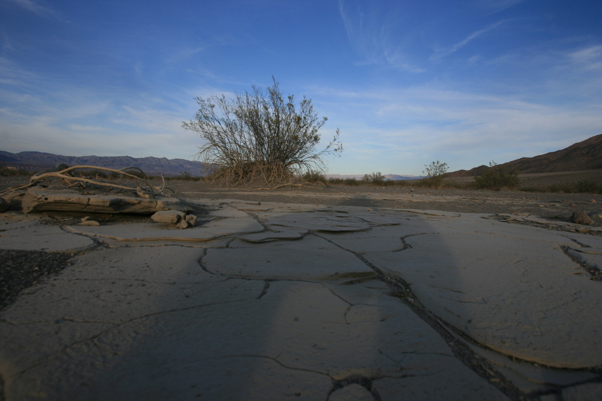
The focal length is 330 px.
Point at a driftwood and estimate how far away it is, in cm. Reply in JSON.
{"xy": [96, 202], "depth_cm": 171.5}
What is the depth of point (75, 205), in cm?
170.6
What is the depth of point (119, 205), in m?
1.802
